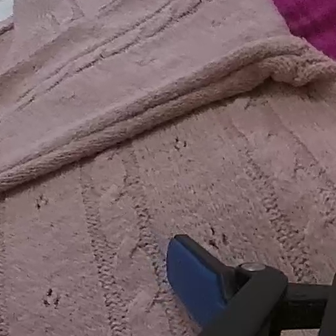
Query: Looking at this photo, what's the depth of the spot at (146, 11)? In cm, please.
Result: It's about 28 cm away.
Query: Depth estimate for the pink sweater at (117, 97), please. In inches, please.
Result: It's roughly 9 in from the lens.
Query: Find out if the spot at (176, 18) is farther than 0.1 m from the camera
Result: Yes.
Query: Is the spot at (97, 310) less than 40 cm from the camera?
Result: Yes.
